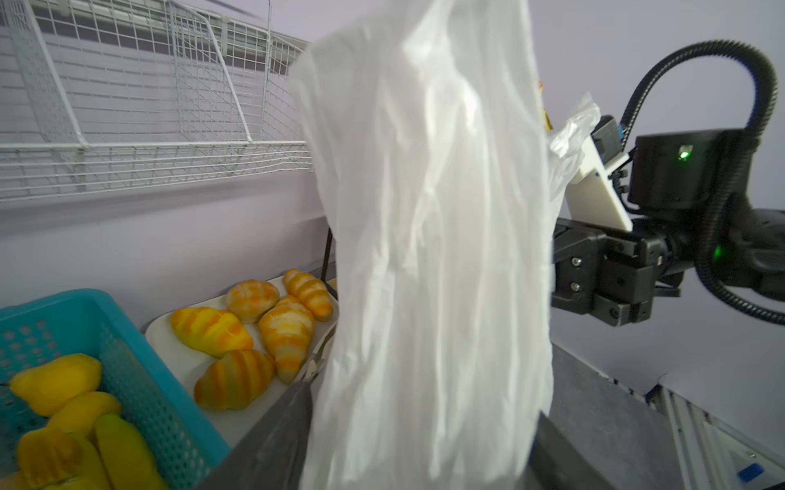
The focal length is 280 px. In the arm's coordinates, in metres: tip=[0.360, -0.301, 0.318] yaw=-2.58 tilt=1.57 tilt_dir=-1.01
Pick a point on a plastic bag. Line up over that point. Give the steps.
Plastic bag: pixel (415, 89)
Going straight down, the gripper lands at: (394, 400)
Offset right in the picture ≈ -0.016 m, after correcting for the viewing angle (in raw pixels, the point is right of the landing spot)
Offset up in the picture ≈ -0.004 m
Picture right, in the arm's axes = (cos(yaw), sin(yaw)) = (cos(-2.58), sin(-2.58)) = (-0.846, -0.533)
Picture up, in the arm's axes = (-sin(yaw), cos(yaw)) = (0.533, -0.846)
Move = offset right · picture right + offset up · picture up = -0.016 · (-0.846, -0.533) + (-0.004) · (0.533, -0.846) = (0.011, 0.012) m
Goal = tip + move = (0.360, -0.301) + (0.011, 0.012) = (0.371, -0.289) m
Length of the move = √(0.011² + 0.012²) = 0.016 m
Already lined up (within 0.02 m)? 0.016 < 0.02, so yes
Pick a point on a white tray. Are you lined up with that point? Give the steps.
White tray: pixel (186, 361)
Going straight down, the gripper lands at: (394, 400)
Offset right in the picture ≈ -0.231 m
Offset up in the picture ≈ 0.213 m
Picture right, in the arm's axes = (cos(yaw), sin(yaw)) = (cos(-2.58), sin(-2.58)) = (-0.846, -0.533)
Picture up, in the arm's axes = (-sin(yaw), cos(yaw)) = (0.533, -0.846)
Move = offset right · picture right + offset up · picture up = -0.231 · (-0.846, -0.533) + 0.213 · (0.533, -0.846) = (0.309, -0.057) m
Goal = tip + move = (0.360, -0.301) + (0.309, -0.057) = (0.669, -0.358) m
Length of the move = √(0.309² + (-0.057)²) = 0.314 m
Lined up (within 0.02 m)? 0.314 ≥ 0.02, so no
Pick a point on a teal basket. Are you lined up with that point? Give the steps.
Teal basket: pixel (72, 322)
Going straight down, the gripper lands at: (394, 400)
Offset right in the picture ≈ -0.328 m
Offset up in the picture ≈ 0.184 m
Picture right, in the arm's axes = (cos(yaw), sin(yaw)) = (cos(-2.58), sin(-2.58)) = (-0.846, -0.533)
Picture up, in the arm's axes = (-sin(yaw), cos(yaw)) = (0.533, -0.846)
Move = offset right · picture right + offset up · picture up = -0.328 · (-0.846, -0.533) + 0.184 · (0.533, -0.846) = (0.376, 0.019) m
Goal = tip + move = (0.360, -0.301) + (0.376, 0.019) = (0.736, -0.282) m
Length of the move = √(0.376² + 0.019²) = 0.376 m
Lined up (within 0.02 m)? 0.376 ≥ 0.02, so no
